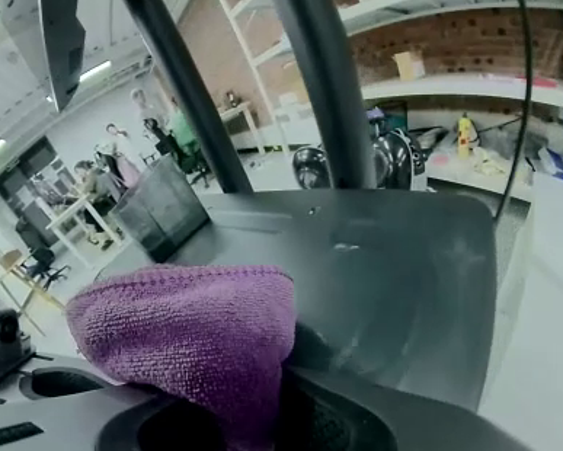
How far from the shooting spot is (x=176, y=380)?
5.3cm

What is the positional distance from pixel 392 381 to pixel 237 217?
23.0cm

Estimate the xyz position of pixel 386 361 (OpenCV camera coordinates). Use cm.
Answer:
(5.4, 6.5, 9.3)

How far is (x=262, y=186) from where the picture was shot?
2149mm

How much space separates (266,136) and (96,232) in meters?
2.815

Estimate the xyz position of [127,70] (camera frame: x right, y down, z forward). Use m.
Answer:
(-3.263, -3.599, 3.775)

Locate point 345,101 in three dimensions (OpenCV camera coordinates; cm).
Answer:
(5.9, -11.3, 19.0)

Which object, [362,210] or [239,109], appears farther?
[239,109]

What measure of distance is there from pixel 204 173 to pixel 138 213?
312.4cm

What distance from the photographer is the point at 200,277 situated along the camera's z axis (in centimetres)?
8.0

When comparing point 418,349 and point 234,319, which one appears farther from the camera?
point 418,349

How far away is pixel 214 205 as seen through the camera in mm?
337

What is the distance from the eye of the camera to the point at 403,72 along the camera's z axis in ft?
3.370

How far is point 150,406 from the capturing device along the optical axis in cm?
4.8

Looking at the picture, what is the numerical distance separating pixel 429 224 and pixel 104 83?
6154 millimetres

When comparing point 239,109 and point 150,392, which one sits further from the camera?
point 239,109

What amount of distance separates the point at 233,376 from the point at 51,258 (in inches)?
158.67

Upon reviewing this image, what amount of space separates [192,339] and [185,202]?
235mm

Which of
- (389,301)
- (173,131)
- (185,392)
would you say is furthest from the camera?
(173,131)

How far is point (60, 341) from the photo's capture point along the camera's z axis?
1158mm

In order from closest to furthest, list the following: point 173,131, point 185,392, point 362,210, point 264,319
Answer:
point 185,392 < point 264,319 < point 362,210 < point 173,131

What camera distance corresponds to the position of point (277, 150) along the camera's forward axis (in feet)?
10.339

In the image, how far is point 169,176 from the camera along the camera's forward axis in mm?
247
